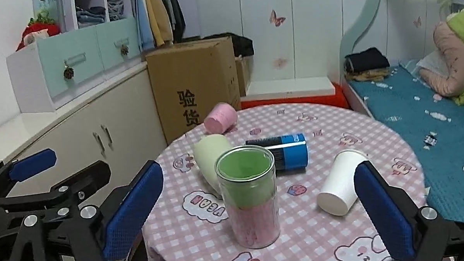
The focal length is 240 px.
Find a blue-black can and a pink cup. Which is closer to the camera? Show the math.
Blue-black can: at (290, 151), depth ≈ 40.4 cm
Pink cup: at (223, 115), depth ≈ 58.2 cm
Comparison: 40.4 < 58.2
Closer to the camera: blue-black can
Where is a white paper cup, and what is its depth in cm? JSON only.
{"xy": [337, 196], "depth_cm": 29.2}
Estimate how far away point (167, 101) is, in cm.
130.3
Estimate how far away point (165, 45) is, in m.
1.44
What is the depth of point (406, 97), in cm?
125.8
